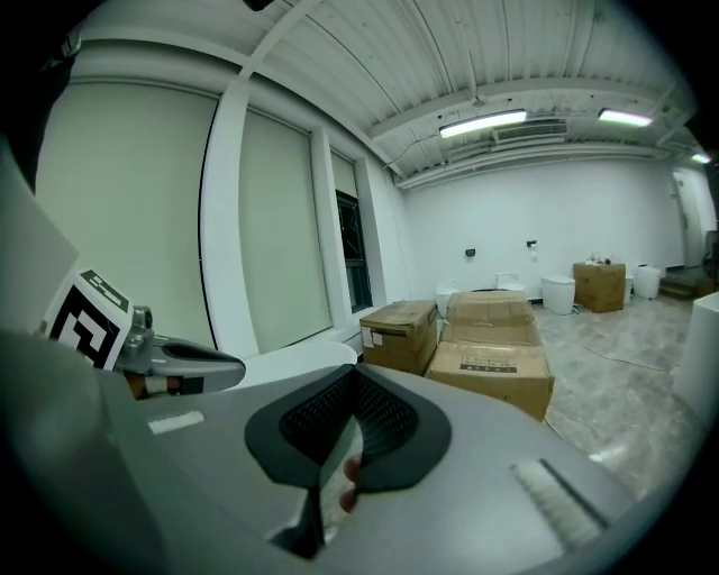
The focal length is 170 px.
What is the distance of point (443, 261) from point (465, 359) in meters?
2.602

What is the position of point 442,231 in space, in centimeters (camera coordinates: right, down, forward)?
(157.0, -98.4, 284.5)

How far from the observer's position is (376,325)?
1244mm

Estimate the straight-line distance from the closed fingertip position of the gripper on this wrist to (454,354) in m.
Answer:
0.870

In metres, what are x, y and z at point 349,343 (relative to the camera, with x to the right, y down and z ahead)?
(-0.055, 0.537, 1.555)

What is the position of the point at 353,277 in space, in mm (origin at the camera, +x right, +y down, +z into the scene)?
(-33, -105, 2238)

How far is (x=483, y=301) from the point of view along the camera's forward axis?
0.930m

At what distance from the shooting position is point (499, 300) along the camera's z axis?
0.871 m

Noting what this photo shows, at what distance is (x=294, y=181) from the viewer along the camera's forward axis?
4.497 feet

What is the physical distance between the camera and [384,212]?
234.6 cm

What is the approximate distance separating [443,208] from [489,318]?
2.634m

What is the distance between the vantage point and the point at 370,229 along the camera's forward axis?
2.181 metres

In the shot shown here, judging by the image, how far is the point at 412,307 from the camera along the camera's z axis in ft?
4.955

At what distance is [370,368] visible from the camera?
0.321ft

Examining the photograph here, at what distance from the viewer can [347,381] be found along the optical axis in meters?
0.096

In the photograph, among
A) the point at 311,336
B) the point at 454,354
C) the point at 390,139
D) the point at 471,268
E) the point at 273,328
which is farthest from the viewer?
the point at 471,268

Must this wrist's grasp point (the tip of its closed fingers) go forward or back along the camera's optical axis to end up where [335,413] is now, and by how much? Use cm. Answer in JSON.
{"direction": "back", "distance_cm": 2.1}

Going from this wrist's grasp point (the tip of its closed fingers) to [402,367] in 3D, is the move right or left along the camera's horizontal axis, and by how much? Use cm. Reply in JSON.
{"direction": "right", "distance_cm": 35.1}

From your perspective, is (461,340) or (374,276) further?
(374,276)

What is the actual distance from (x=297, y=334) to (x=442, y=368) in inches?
42.16

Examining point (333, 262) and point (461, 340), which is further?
point (333, 262)

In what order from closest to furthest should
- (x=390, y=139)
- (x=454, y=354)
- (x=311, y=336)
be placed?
1. (x=454, y=354)
2. (x=311, y=336)
3. (x=390, y=139)

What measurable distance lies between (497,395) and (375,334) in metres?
0.860

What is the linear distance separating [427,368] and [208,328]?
5.406 ft

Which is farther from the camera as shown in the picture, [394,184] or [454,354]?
[394,184]

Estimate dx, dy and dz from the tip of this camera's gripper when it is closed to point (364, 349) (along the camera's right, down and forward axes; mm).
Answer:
(79, 475, 1252)

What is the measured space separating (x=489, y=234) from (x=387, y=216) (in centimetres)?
180.8
